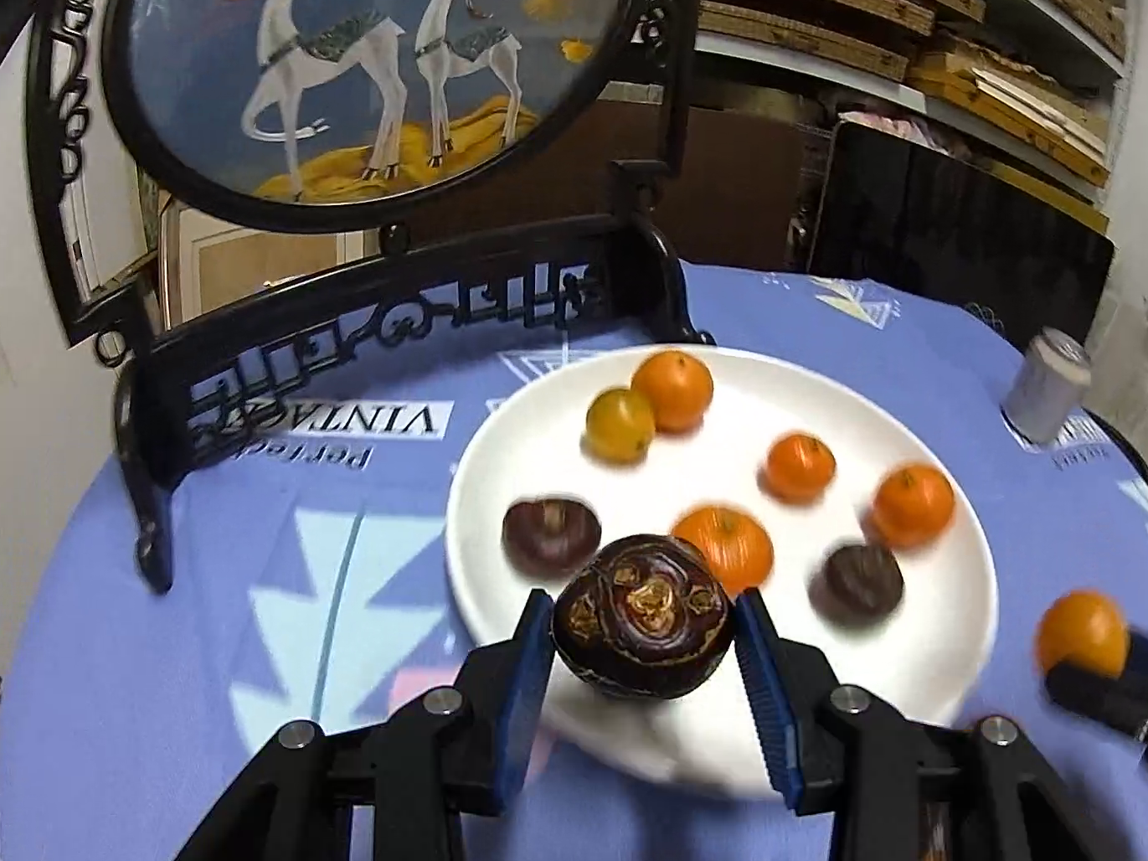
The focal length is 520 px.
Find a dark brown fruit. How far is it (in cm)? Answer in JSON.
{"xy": [644, 627], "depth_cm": 10.9}
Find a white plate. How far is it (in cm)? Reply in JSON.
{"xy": [933, 663], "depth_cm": 18.6}
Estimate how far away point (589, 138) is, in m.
0.852
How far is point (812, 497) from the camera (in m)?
0.257
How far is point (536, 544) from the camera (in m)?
0.202
